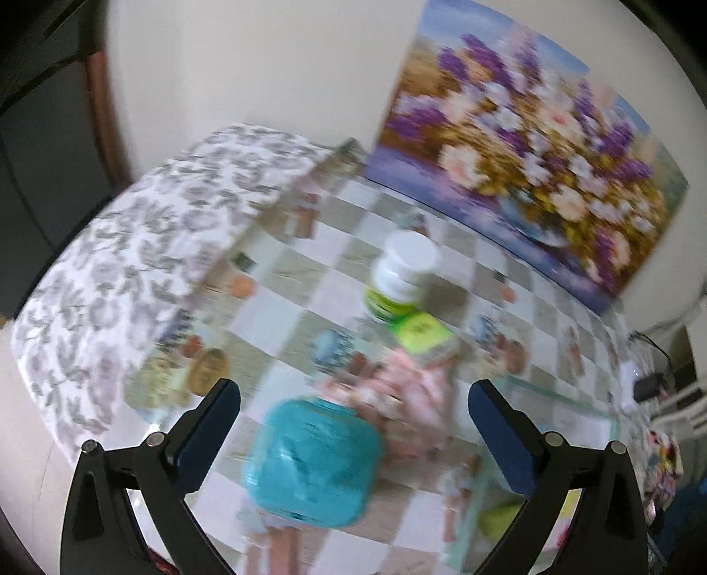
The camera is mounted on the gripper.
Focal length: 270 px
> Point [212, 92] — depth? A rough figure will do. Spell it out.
Forty-eight centimetres.
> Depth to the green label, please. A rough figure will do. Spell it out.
Twenty-seven centimetres.
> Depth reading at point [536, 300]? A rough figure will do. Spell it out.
Thirty-eight centimetres.
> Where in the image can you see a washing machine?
Not found.
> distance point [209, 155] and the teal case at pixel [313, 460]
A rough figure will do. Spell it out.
Fifty-five centimetres.
